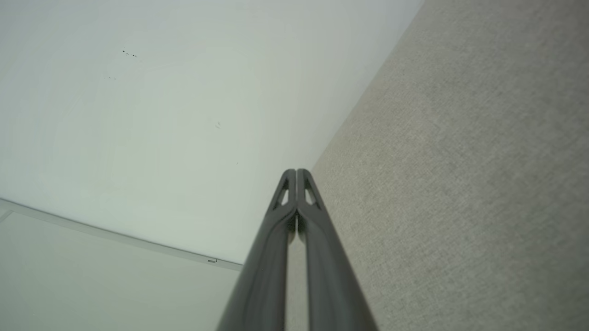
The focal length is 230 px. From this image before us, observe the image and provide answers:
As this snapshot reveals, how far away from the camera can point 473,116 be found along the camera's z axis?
0.17 m

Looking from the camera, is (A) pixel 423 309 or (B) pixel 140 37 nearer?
(A) pixel 423 309

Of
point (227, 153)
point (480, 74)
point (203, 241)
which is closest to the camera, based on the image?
point (480, 74)

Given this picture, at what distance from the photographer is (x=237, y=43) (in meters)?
0.53

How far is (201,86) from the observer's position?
0.58 metres

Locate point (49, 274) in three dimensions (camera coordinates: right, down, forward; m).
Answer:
(-0.793, 0.362, 0.685)

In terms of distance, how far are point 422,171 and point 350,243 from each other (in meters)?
0.11

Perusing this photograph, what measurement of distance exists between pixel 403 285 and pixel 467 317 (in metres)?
0.05

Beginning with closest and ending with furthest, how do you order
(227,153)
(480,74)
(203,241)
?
(480,74), (227,153), (203,241)

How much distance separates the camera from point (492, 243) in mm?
134

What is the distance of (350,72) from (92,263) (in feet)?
3.43

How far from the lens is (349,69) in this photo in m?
0.56

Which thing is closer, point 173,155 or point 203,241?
point 173,155

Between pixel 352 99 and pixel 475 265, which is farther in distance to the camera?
pixel 352 99

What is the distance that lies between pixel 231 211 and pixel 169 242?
1.126ft

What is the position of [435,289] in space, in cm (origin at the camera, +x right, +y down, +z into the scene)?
(10.0, 8.9, 15.4)

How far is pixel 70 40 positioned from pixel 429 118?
742 mm

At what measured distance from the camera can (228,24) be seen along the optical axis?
0.50 meters

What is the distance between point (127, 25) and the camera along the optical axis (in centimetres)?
49.8

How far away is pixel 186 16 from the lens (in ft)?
1.62

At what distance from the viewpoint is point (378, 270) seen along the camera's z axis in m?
0.20

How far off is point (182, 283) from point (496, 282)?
3.292ft

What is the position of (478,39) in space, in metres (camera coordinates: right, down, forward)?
(0.165, -0.110, 0.193)
